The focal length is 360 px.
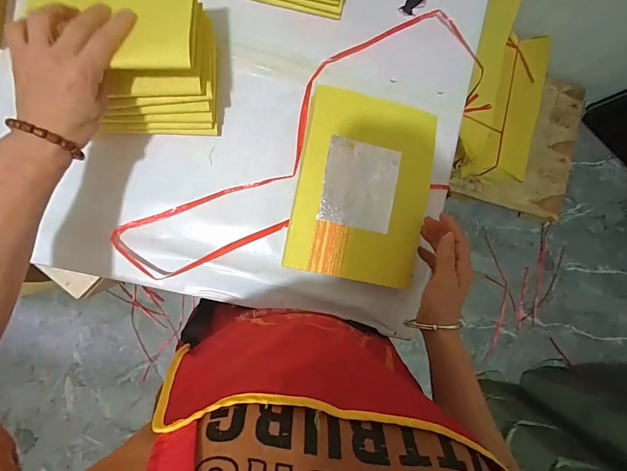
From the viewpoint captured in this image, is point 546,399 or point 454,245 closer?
point 454,245

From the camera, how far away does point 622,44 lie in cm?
127.3

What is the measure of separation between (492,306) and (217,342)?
1477 millimetres

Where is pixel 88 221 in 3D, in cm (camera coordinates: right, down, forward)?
(-26.6, -1.7, 42.2)

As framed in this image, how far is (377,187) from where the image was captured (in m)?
0.441

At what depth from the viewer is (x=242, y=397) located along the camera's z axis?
0.675 ft

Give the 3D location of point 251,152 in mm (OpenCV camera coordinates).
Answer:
(-82, -109, 468)

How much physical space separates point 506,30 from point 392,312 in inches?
38.94

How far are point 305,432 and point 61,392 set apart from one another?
1414mm

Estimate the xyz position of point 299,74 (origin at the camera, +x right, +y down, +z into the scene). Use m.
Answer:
(-0.019, -0.214, 0.476)

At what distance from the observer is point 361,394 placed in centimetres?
23.9

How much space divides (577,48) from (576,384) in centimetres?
133.1

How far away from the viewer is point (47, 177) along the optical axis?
306mm

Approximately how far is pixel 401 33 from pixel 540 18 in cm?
142.3

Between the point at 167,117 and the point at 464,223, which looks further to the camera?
the point at 464,223

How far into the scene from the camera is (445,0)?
494 millimetres

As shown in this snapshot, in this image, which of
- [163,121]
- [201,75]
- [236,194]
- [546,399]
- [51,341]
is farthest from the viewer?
[546,399]

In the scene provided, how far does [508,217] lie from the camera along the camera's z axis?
4.938 feet

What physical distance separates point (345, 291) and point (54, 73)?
14.22 inches

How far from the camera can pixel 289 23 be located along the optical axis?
48.1cm

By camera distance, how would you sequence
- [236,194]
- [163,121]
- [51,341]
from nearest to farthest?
[163,121] < [236,194] < [51,341]

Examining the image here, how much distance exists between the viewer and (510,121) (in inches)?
46.74

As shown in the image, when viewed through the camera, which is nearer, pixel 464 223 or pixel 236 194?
pixel 236 194
